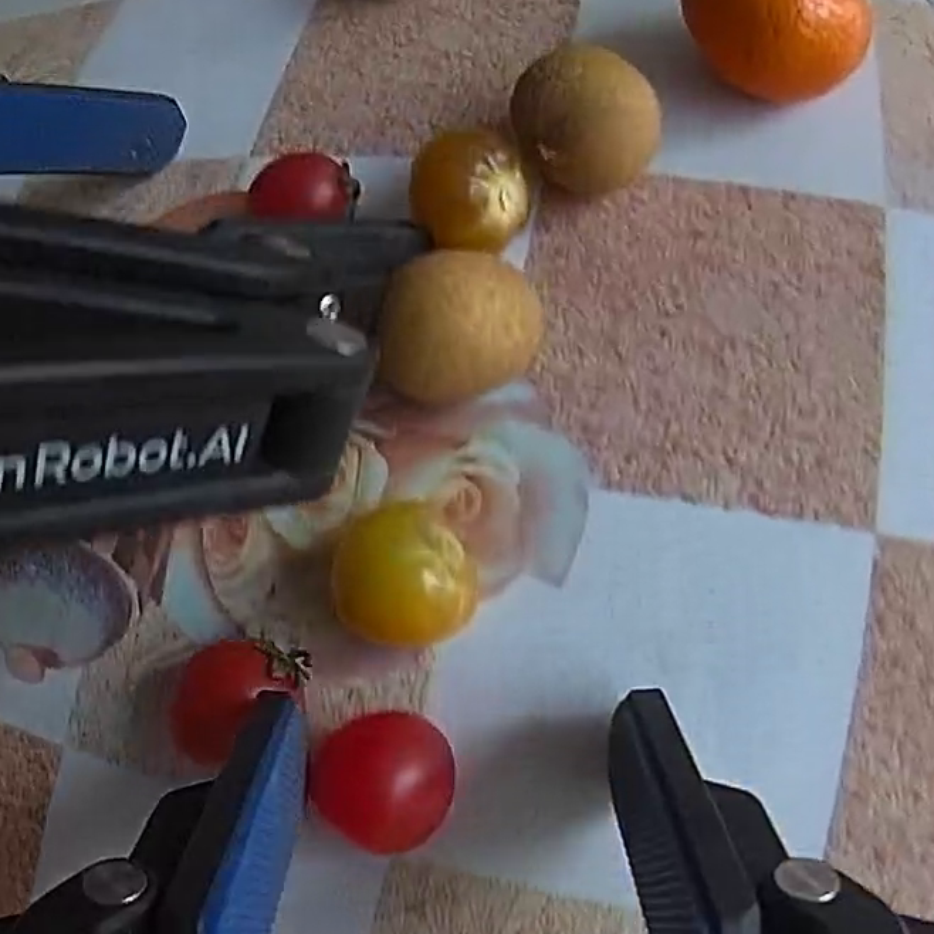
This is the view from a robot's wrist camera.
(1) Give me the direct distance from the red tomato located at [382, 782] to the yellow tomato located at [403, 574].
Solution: 30 millimetres.
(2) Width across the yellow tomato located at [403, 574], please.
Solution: 22 millimetres.
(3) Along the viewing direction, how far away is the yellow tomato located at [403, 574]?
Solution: 124 millimetres.
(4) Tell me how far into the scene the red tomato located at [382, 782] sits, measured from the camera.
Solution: 117 millimetres.
